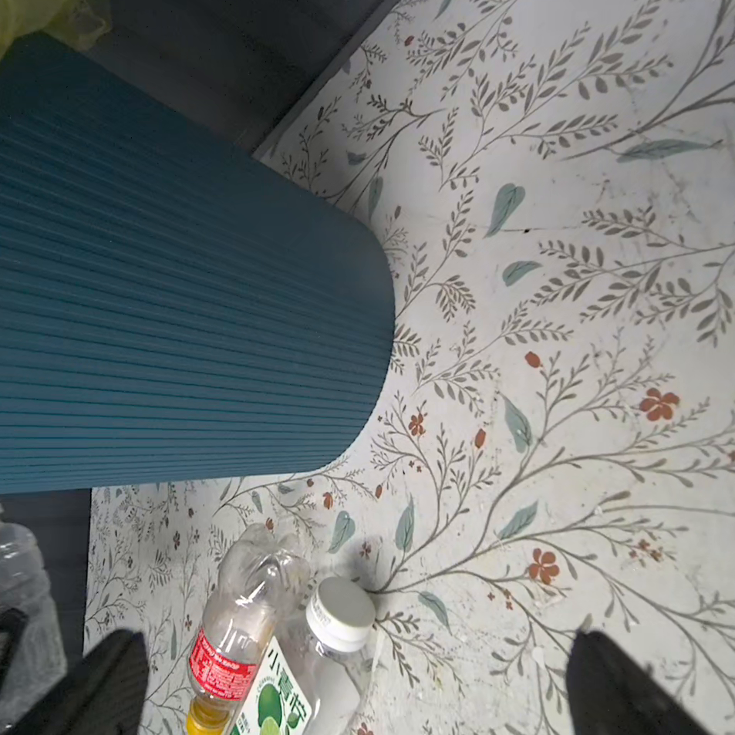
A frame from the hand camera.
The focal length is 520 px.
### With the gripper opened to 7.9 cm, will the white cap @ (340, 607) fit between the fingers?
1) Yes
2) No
1

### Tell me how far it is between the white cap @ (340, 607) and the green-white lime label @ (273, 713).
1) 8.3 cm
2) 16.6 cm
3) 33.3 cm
1

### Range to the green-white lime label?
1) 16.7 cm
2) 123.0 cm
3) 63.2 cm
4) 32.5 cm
4

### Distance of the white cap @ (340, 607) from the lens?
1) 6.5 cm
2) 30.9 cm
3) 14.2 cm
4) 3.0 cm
2

